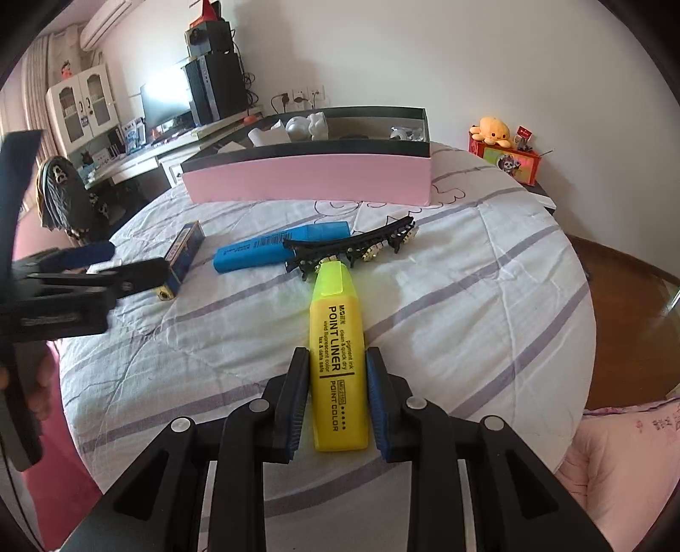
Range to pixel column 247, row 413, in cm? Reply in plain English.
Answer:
7.3 cm from the camera.
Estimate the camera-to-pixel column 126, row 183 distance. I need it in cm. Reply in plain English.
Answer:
The camera is 134.9 cm from pixel column 126, row 183.
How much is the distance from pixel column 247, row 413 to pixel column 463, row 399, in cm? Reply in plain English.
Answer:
8.8 cm
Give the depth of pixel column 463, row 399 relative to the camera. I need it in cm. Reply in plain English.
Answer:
The camera is 9.8 cm from pixel column 463, row 399.
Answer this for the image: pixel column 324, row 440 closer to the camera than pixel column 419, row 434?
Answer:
no
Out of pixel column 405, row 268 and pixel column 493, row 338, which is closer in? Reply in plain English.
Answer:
I'd say pixel column 493, row 338.
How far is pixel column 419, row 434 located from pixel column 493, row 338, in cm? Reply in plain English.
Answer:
roughly 7.8 cm
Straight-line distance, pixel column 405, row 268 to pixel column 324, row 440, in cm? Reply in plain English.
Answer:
Around 11.2 cm, point to point.
